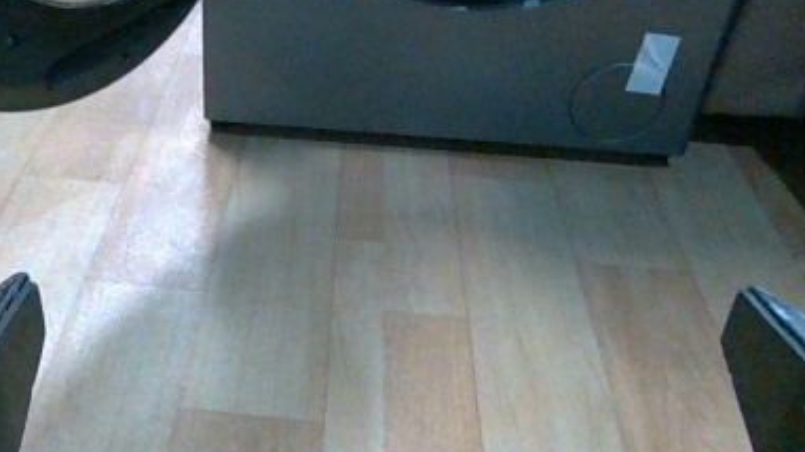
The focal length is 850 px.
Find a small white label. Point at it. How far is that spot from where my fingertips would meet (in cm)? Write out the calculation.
Where the fingertips would meet: at (380, 306), depth ≈ 10.2 cm
Small white label: at (656, 62), depth ≈ 103.1 cm
Ahead = object depth − fingertip depth = 103.1 − 10.2 = 92.9 cm
Right of the fingertips ≈ 43.3 cm
Down from the fingertips ≈ -13.1 cm
Distance = √(ahead² + right² + down²) = √(92.9² + 43.3² + (-13.1)²) = 103.3 cm
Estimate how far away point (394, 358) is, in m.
0.805
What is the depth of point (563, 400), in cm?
77.0
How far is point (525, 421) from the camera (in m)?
0.747
